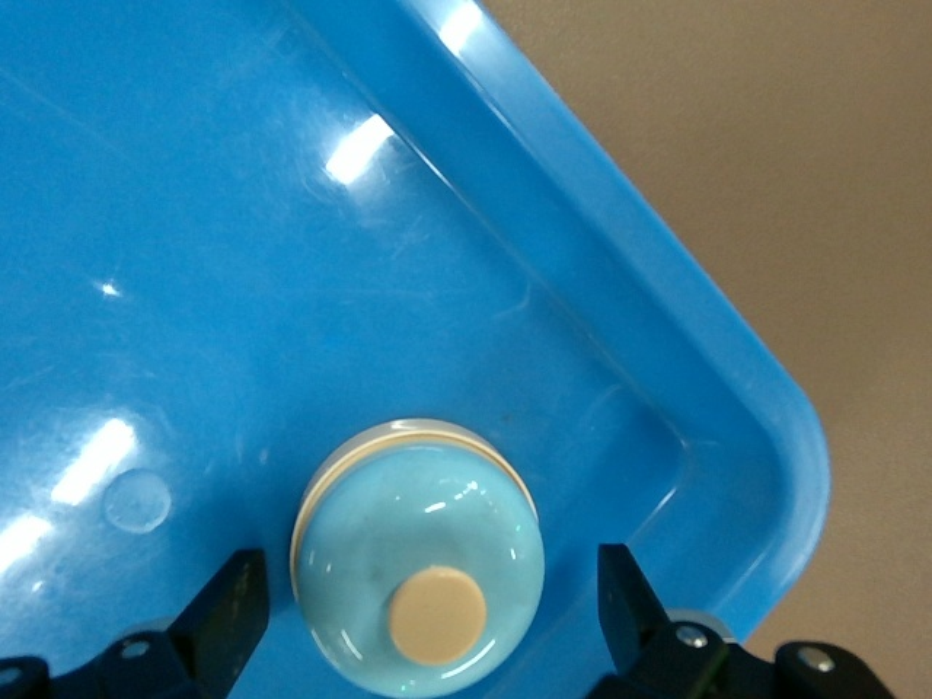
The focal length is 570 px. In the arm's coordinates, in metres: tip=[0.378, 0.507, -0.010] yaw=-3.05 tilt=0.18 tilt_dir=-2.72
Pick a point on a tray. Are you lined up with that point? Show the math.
Tray: at (685, 366)
Where the gripper would land: (432, 556)
Gap right in the picture ≈ 0.063 m
Gap up in the picture ≈ 0.055 m
Picture right, in the arm's axes = (cos(yaw), sin(yaw)) = (cos(-3.05), sin(-3.05)) = (-0.996, -0.091)
Picture up, in the arm's axes = (-sin(yaw), cos(yaw)) = (0.091, -0.996)
Move = gap right × picture right + gap up × picture up = 0.063 × (-0.996, -0.091) + 0.055 × (0.091, -0.996) = (-0.058, -0.061) m
New position = tip + move = (0.378, 0.507) + (-0.058, -0.061) = (0.320, 0.446) m
Length of the move = √((-0.058)² + (-0.061)²) = 0.084 m
Lined up (within 0.02 m)? 0.084 ≥ 0.02, so no
